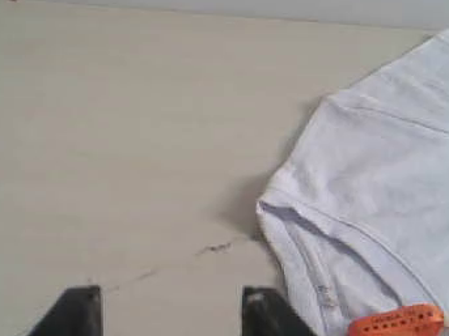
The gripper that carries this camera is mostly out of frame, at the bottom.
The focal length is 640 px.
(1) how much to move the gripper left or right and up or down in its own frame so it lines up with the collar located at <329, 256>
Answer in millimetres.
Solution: Move the gripper 92 mm to the right and 113 mm down.
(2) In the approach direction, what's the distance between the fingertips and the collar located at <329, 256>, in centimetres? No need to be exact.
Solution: 23 cm forward.
